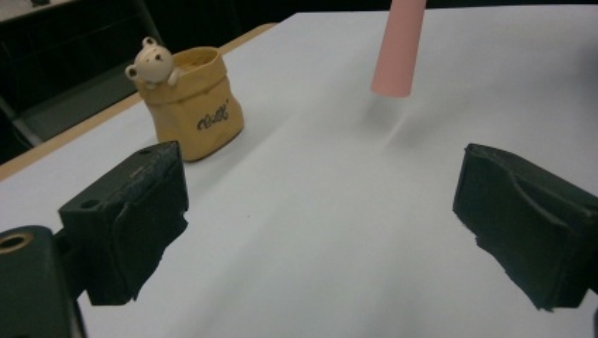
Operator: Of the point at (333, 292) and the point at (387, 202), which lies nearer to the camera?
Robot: the point at (333, 292)
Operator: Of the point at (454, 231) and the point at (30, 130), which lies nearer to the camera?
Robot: the point at (454, 231)
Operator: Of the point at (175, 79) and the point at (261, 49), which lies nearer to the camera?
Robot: the point at (175, 79)
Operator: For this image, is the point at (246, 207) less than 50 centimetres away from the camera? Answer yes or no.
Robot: yes
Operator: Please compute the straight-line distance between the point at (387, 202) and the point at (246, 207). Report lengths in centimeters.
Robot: 10.1 centimetres
